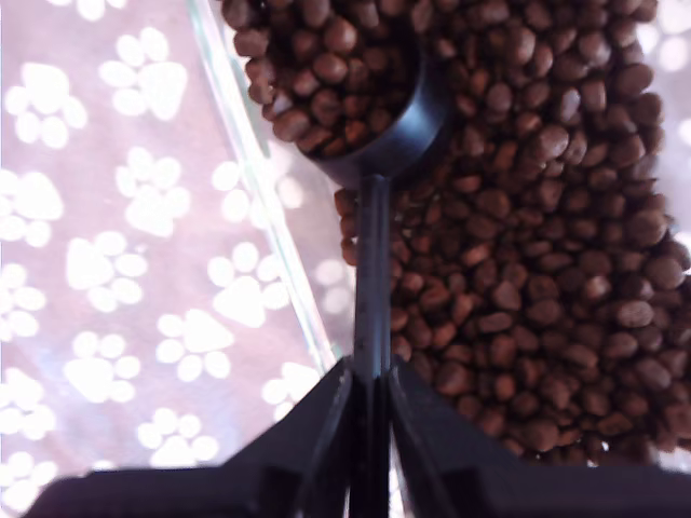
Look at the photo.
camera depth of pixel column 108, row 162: 0.196 m
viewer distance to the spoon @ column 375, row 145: 0.136 m
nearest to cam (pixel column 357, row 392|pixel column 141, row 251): pixel column 357, row 392
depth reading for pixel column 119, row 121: 0.192 m
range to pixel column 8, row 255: 0.208 m
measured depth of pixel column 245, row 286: 0.196 m
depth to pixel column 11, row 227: 0.205 m
